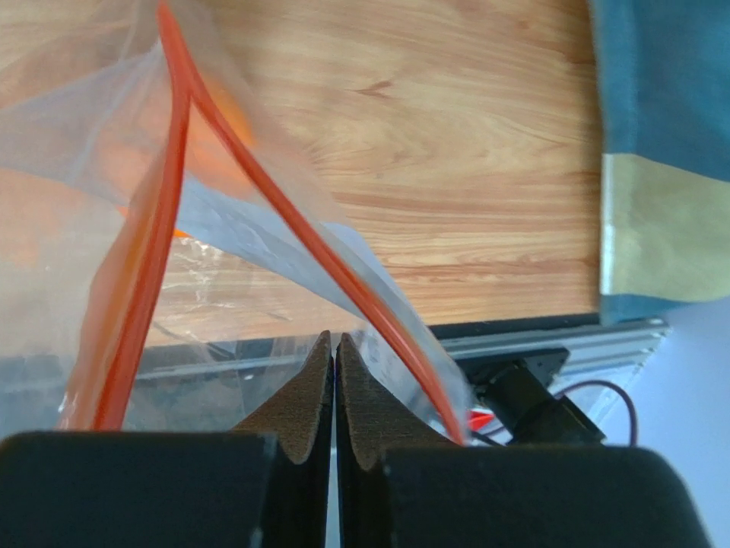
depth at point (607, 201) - 0.442 m.
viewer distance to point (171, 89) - 0.259 m.
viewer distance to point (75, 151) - 0.257 m.
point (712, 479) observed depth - 0.695 m.
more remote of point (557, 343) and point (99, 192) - Point (557, 343).
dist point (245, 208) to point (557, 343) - 0.453 m.
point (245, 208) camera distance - 0.305 m.
